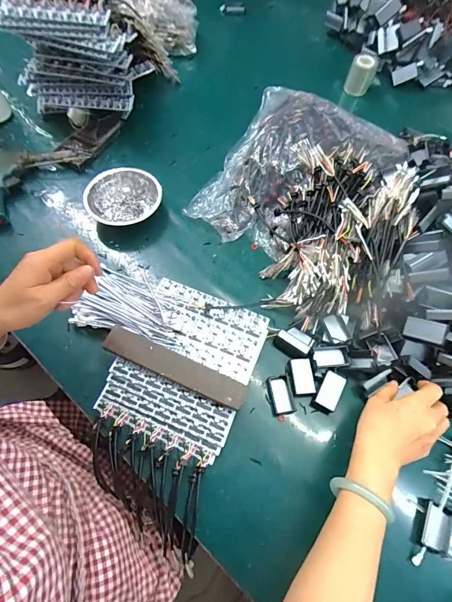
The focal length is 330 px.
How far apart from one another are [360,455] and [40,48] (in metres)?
0.83

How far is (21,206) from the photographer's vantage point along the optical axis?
593mm

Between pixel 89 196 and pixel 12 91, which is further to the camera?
pixel 12 91

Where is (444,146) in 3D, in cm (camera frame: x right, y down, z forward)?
(39.4, -27.8, 59.3)

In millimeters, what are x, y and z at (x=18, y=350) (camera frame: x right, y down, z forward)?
(-691, 165, 1096)

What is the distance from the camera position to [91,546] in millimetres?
405

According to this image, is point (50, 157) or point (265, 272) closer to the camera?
point (265, 272)

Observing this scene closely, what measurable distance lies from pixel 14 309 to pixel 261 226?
415mm

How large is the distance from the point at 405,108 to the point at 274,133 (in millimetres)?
418

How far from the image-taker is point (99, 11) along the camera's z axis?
1.759ft

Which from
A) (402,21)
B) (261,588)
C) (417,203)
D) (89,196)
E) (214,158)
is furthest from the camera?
(402,21)

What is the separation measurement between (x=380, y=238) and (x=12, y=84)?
78.0cm

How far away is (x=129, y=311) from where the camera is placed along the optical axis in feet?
1.57

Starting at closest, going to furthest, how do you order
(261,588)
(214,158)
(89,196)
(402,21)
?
1. (261,588)
2. (89,196)
3. (214,158)
4. (402,21)

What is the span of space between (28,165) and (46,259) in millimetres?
393

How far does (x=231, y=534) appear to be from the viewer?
399 millimetres

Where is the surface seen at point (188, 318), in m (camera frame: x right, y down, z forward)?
(-0.055, 0.026, 0.488)

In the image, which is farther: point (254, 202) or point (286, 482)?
point (254, 202)

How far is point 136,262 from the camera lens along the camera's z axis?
0.57 m

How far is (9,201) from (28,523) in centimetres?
53.5

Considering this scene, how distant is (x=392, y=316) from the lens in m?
0.49

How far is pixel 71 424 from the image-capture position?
55.4 centimetres

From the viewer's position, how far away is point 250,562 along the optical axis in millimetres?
386
